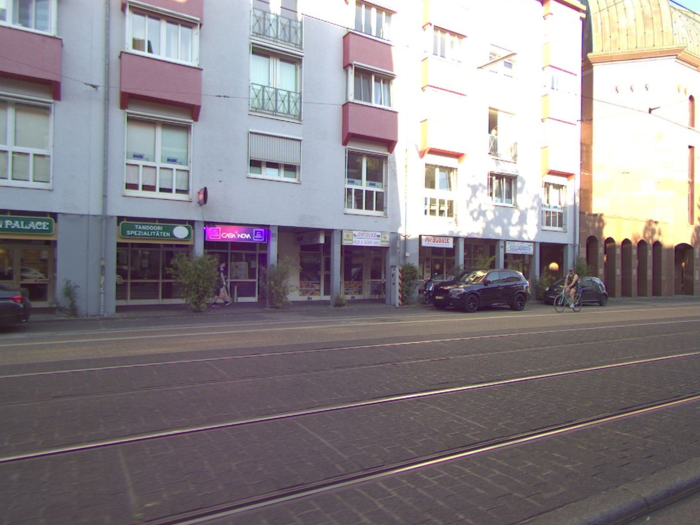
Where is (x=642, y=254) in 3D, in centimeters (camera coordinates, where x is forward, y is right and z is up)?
(3129, 1917, 52)

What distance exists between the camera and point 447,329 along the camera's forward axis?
10.8 meters

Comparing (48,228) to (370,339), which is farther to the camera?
(48,228)

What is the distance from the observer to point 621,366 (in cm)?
705

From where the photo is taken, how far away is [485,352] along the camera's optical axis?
8033mm

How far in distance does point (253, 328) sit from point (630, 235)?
27850 millimetres

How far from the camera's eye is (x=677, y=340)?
9.62 m

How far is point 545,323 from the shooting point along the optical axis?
12.5 m

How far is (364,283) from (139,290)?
1053 centimetres

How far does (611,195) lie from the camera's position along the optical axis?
33.4m

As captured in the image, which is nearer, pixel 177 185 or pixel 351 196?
pixel 177 185

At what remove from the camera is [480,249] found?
1091 inches

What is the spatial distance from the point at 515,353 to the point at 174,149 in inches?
512

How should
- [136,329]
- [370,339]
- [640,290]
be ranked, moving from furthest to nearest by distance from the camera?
1. [640,290]
2. [136,329]
3. [370,339]

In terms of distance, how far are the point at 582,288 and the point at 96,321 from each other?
18535 millimetres

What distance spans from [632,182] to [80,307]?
34.5 meters

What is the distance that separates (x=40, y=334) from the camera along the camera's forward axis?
10.8 m

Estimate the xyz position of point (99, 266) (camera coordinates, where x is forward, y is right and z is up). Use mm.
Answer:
(14254, -7931, -115)

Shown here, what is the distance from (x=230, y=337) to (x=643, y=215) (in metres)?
31.0

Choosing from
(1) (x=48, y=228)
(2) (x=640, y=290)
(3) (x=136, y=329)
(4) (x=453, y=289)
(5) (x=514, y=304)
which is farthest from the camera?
(2) (x=640, y=290)

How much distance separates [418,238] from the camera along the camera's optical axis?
2141 cm

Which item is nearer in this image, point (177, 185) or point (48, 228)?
point (48, 228)

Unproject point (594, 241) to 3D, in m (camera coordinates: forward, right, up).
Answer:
(28.60, 14.72, 1.22)
